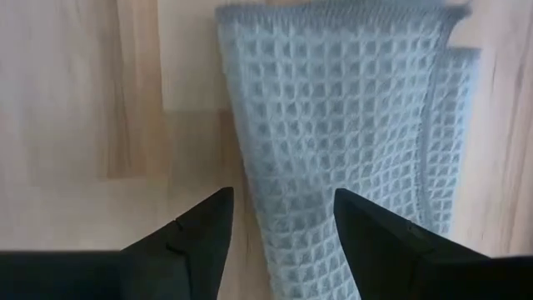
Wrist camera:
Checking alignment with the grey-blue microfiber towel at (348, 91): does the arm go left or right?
It's right for the grey-blue microfiber towel at (348, 91).
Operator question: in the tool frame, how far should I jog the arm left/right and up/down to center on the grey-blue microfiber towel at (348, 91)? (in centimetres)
It's 2.6cm right and 3.9cm up in the gripper's frame.
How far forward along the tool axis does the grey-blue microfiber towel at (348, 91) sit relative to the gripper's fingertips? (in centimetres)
Approx. 2.5cm.
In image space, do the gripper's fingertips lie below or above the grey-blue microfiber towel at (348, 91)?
The gripper's fingertips appear below the grey-blue microfiber towel at (348, 91) in the photo.
